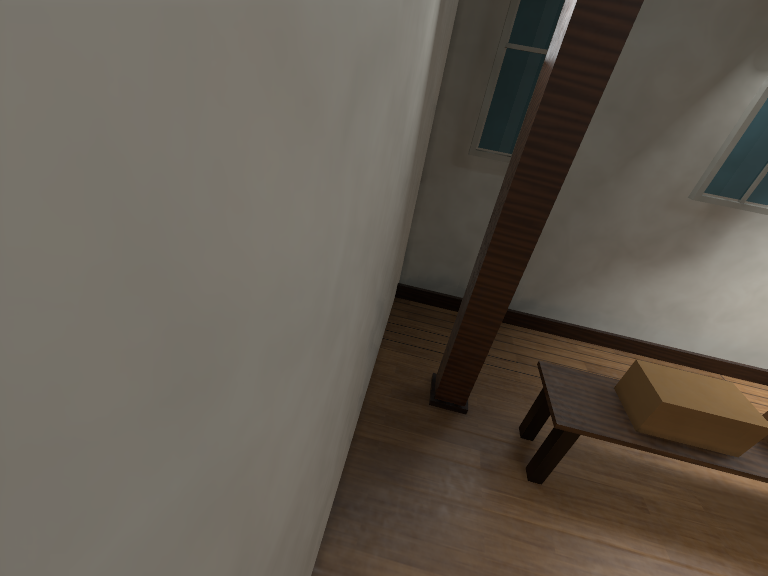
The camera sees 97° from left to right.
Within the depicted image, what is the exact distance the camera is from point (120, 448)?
8.94 inches

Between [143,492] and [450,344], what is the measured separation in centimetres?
253.5

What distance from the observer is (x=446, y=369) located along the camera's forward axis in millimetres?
2671

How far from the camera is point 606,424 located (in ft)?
6.855

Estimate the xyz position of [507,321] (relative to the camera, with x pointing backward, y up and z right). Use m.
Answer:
(-4.024, -0.397, 1.462)

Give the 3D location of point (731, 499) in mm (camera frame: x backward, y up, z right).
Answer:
(-2575, -1603, 2633)

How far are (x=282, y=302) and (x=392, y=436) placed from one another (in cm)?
239.7

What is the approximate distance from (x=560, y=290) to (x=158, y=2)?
4418 mm

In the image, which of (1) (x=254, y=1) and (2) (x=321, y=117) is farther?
(2) (x=321, y=117)

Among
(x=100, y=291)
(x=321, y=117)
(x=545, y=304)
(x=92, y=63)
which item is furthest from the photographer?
(x=545, y=304)

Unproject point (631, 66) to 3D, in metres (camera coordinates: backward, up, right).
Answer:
(-2.851, 1.858, 2.076)

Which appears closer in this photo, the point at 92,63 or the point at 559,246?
the point at 92,63

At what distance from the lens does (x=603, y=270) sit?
378.7 centimetres

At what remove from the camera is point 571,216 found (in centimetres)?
355.7

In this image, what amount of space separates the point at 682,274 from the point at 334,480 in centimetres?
408.6

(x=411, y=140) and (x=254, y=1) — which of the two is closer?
(x=254, y=1)

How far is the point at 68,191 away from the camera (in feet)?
0.514

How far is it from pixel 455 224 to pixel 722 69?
2455mm

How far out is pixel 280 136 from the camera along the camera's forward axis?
1.131ft

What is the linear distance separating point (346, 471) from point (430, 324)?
1.881 meters

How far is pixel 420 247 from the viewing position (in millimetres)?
4060

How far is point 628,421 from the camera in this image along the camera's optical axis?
213.7 cm

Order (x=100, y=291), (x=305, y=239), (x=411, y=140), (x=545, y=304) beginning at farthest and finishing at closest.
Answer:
(x=545, y=304) → (x=411, y=140) → (x=305, y=239) → (x=100, y=291)
